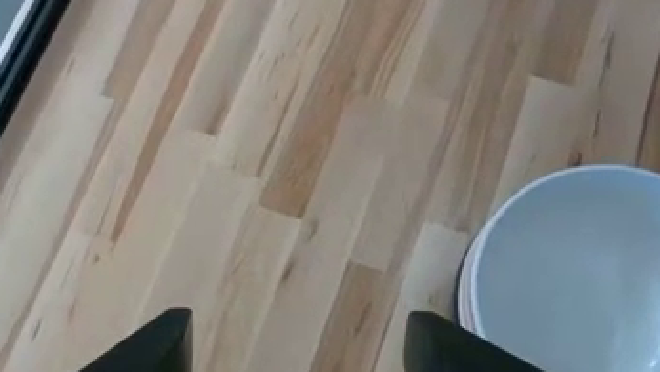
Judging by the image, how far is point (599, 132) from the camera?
51.3 centimetres

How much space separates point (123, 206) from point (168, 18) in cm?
18.0

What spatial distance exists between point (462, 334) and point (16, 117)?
0.525m

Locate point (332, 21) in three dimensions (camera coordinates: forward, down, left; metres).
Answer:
(0.551, -0.141, 0.000)

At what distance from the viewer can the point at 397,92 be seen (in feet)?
1.730

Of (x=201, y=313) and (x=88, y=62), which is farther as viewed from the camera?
(x=88, y=62)

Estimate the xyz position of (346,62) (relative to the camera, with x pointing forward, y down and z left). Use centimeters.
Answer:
(53.7, -10.4, -1.1)

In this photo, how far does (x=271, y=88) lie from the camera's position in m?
0.529

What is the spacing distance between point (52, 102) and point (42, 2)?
0.320 ft

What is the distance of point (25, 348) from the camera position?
45.2 centimetres

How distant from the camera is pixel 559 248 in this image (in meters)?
0.410

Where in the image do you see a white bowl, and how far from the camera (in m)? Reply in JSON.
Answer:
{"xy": [622, 290], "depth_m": 0.409}

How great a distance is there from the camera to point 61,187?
0.498 m

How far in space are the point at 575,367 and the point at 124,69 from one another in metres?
0.422

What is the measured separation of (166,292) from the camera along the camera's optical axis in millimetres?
468

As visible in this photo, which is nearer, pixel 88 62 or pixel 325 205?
pixel 325 205

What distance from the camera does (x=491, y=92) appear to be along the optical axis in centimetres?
52.6
